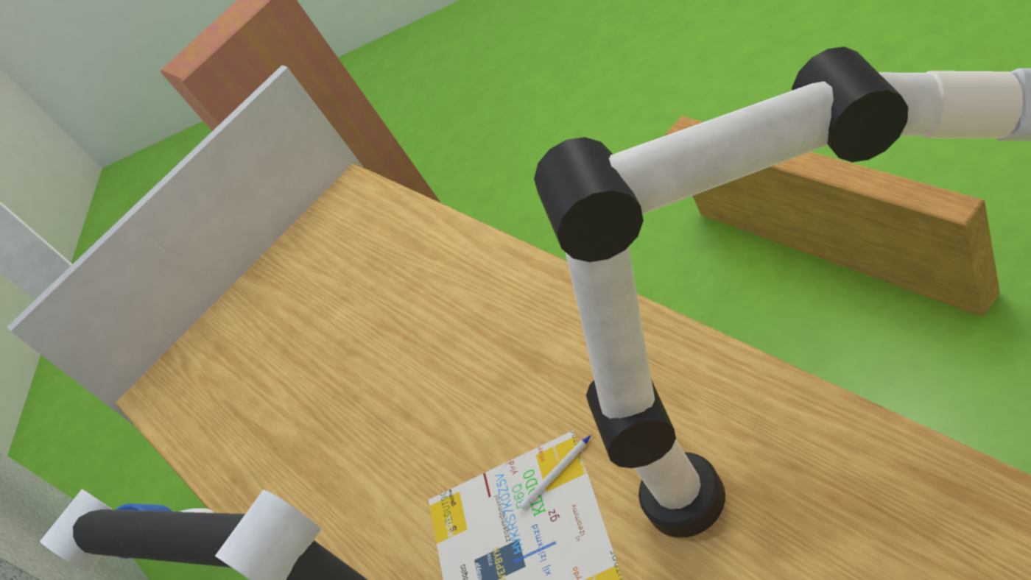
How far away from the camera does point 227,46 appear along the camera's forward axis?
1.943m

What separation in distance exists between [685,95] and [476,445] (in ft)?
6.698

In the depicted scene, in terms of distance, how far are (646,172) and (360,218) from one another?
104.8 centimetres

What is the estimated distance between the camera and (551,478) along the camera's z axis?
125.8 centimetres

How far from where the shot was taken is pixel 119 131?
4.474 meters

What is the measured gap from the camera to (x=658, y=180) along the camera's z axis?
82.5cm

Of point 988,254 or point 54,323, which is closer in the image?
point 54,323

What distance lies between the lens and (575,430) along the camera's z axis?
1298 mm

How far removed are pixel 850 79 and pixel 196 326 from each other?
4.267 feet

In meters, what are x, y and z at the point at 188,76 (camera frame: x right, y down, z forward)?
(-0.620, -0.405, 1.913)

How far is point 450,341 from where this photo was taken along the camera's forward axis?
1.501 metres

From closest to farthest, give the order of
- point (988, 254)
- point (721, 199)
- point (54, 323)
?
point (54, 323), point (988, 254), point (721, 199)

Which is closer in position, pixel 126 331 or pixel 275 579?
pixel 275 579

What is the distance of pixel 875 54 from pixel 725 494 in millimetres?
2112

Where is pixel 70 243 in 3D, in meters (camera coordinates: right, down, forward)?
(-1.859, -0.192, 4.219)

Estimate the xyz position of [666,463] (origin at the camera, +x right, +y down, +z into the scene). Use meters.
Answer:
(0.159, 0.183, 1.064)

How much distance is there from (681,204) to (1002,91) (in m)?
1.970

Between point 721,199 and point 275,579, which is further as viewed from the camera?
point 721,199

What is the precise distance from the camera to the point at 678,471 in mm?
1083

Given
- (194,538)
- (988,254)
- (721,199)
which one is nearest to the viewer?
(194,538)

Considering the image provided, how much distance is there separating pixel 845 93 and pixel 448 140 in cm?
275.7

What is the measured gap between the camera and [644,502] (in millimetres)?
1148

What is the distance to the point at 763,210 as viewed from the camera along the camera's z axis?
2.525 meters
